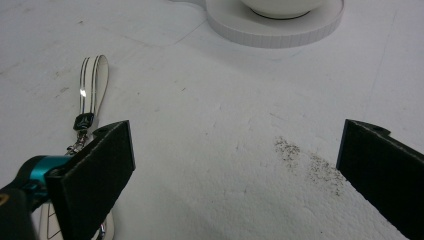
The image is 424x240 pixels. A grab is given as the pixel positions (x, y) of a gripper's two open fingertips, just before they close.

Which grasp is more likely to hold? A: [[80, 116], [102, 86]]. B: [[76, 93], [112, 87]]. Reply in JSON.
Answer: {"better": "B", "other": "too_narrow"}

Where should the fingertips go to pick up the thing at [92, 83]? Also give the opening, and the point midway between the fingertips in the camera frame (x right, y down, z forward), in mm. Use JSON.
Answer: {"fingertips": [[72, 103], [111, 97]], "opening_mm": 37, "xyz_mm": [-112, -18, 201]}

